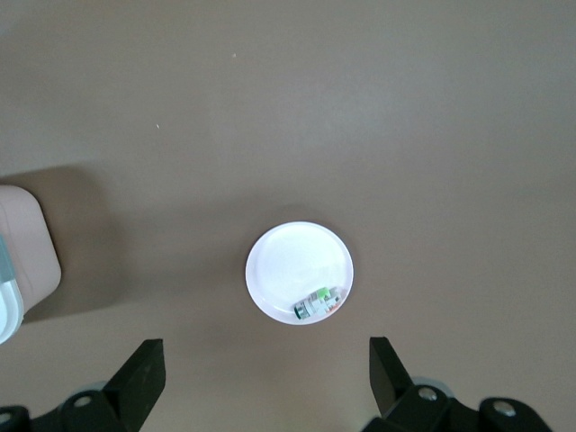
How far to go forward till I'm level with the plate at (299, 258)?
43.6 cm.
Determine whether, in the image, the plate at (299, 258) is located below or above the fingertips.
Above.
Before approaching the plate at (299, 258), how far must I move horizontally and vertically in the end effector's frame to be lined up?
3.1 cm right, 6.3 cm down.
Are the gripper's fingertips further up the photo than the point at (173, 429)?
Yes.
